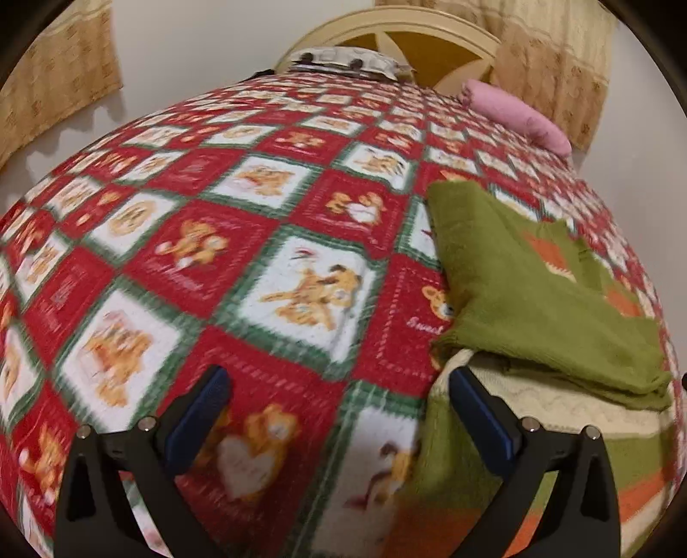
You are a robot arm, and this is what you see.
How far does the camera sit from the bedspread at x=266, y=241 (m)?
Approximately 0.176 m.

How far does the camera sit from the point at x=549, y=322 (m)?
Approximately 0.119 m.

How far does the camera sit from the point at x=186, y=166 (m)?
Approximately 0.241 m.

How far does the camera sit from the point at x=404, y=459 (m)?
Approximately 0.097 m.

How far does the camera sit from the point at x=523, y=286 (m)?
Approximately 0.131 m.

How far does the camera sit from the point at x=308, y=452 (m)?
Approximately 0.099 m.

